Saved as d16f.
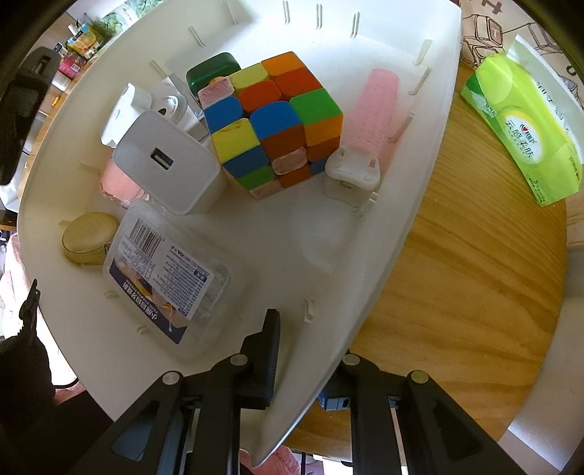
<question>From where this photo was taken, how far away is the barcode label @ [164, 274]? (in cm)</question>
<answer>11.3 centimetres</answer>
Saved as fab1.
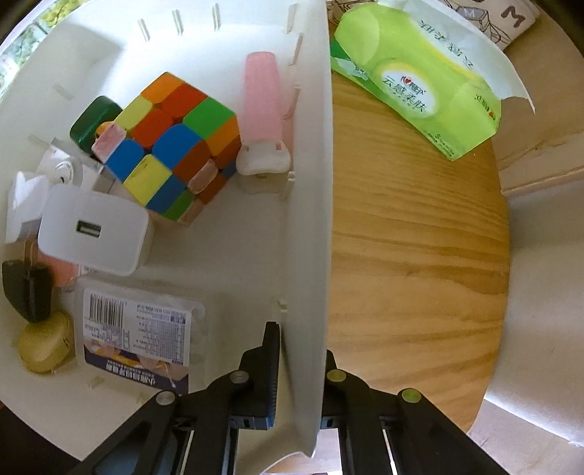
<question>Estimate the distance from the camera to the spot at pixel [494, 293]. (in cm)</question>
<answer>16.9 centimetres</answer>
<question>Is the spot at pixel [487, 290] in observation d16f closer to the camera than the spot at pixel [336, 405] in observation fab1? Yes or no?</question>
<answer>No</answer>
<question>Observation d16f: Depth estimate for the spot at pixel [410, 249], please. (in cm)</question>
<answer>11.8 centimetres</answer>
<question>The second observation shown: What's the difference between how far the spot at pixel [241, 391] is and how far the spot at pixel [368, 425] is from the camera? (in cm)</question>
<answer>2.1 centimetres</answer>
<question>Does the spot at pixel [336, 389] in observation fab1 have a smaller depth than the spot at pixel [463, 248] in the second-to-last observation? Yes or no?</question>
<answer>Yes</answer>
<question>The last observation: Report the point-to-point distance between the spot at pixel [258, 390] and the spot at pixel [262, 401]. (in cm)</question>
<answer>0.6 centimetres</answer>
